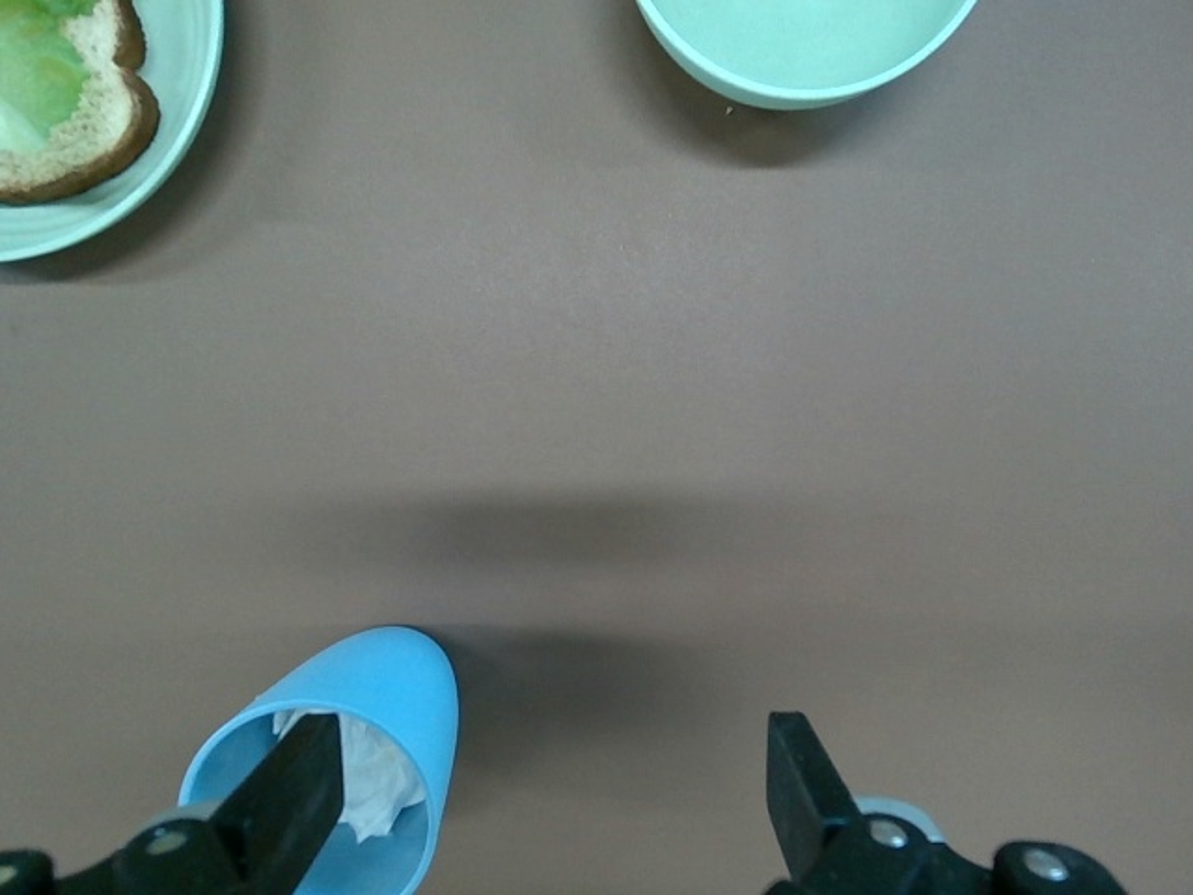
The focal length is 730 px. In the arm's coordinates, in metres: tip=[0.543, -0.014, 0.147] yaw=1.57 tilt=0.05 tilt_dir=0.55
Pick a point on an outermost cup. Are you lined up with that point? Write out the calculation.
Outermost cup: at (386, 675)
Spot straight below the gripper: (570, 551)
Error right in the picture ≈ -0.066 m
Error up in the picture ≈ -0.029 m
Picture right, in the arm's axes = (cos(yaw), sin(yaw)) = (cos(1.57), sin(1.57)) = (0.001, 1.000)
Picture up, in the arm's axes = (-sin(yaw), cos(yaw)) = (-1.000, 0.001)
Move = error right × picture right + error up × picture up = -0.066 × (0.001, 1.000) + (-0.029) × (-1.000, 0.001) = (0.029, -0.066) m
Goal = tip + move = (0.543, -0.014) + (0.029, -0.066) = (0.572, -0.080) m
Length of the move = √(0.029² + (-0.066)²) = 0.072 m
Lined up (within 0.02 m)? 0.072 ≥ 0.02, so no
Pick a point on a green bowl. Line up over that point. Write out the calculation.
Green bowl: at (768, 55)
Spot straight below the gripper: (570, 551)
Error right in the picture ≈ 0.083 m
Error up in the picture ≈ 0.201 m
Picture right, in the arm's axes = (cos(yaw), sin(yaw)) = (cos(1.57), sin(1.57)) = (0.001, 1.000)
Picture up, in the arm's axes = (-sin(yaw), cos(yaw)) = (-1.000, 0.001)
Move = error right × picture right + error up × picture up = 0.083 × (0.001, 1.000) + 0.201 × (-1.000, 0.001) = (-0.201, 0.083) m
Goal = tip + move = (0.543, -0.014) + (-0.201, 0.083) = (0.342, 0.069) m
Length of the move = √((-0.201)² + 0.083²) = 0.217 m
Already lined up (within 0.02 m)? 0.217 ≥ 0.02, so no
